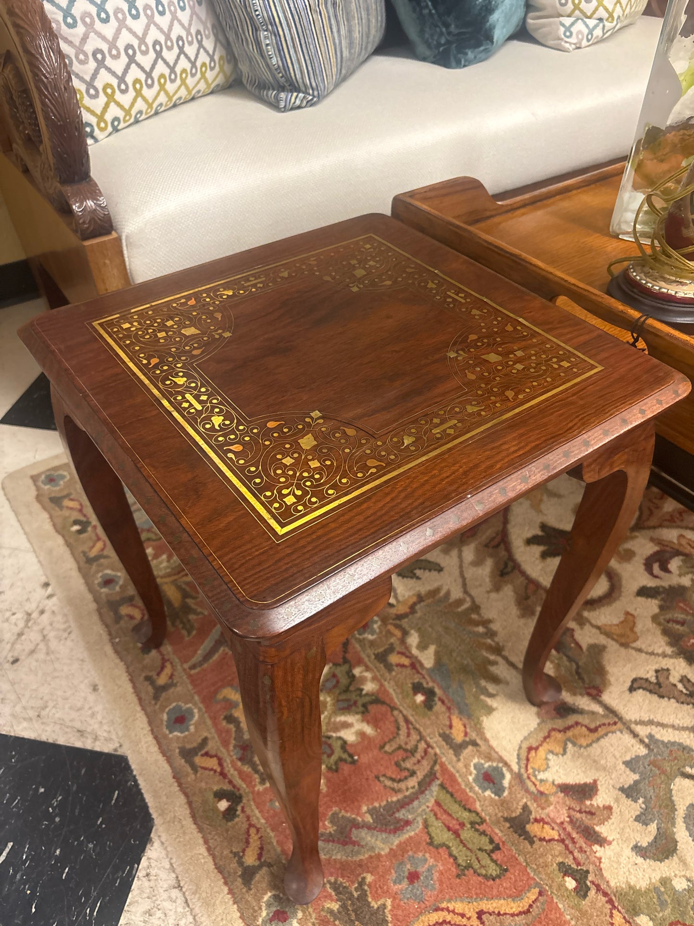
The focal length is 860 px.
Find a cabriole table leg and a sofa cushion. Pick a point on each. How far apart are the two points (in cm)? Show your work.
Cabriole table leg: pixel (297, 720), depth ≈ 102.5 cm
Sofa cushion: pixel (364, 146), depth ≈ 189.5 cm
Offset in the image plane ≈ 100.8 cm
Depth offset = 189.5 − 102.5 = 87.0 cm
Distance = √(offset in the image plane² + depth offset²) = √(100.8² + 87.0²) = 133.2 cm
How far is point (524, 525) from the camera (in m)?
1.941
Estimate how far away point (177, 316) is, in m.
1.319
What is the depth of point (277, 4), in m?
1.876
